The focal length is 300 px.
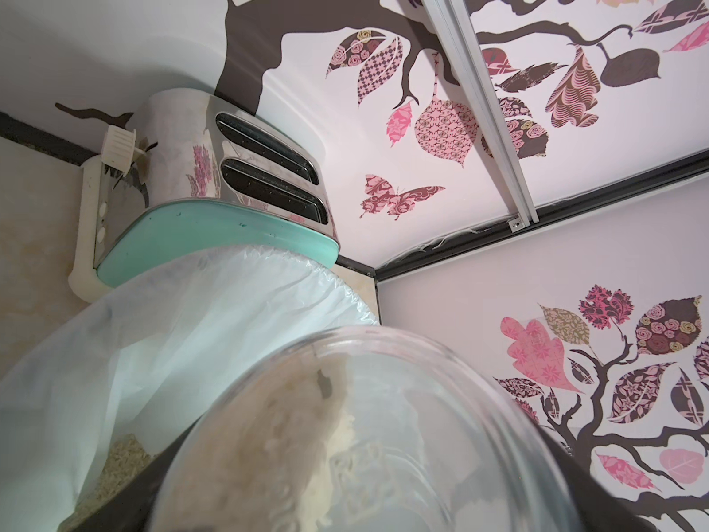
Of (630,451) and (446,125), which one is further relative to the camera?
(630,451)

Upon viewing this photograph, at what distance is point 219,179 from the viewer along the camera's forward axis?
28.3cm

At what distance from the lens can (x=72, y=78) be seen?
30.9 cm

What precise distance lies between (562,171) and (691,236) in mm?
265

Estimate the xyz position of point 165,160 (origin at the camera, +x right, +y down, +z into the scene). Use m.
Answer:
(-0.172, -0.090, 0.269)

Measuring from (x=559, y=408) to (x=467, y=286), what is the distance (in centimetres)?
31.2

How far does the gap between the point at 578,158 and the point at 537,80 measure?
0.782 ft

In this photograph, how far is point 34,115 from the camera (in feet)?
1.093

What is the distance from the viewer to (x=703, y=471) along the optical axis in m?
0.495

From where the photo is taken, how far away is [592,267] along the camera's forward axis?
25.19 inches

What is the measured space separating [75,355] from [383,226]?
66.2 cm

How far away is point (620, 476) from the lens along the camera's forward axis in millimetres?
557

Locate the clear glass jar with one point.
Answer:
[390,368]

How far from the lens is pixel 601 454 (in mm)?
576

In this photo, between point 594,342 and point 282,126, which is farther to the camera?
point 594,342

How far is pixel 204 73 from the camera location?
330 millimetres

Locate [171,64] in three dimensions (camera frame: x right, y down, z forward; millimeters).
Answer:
(-197, -204, 315)

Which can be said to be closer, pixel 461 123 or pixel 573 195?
pixel 461 123
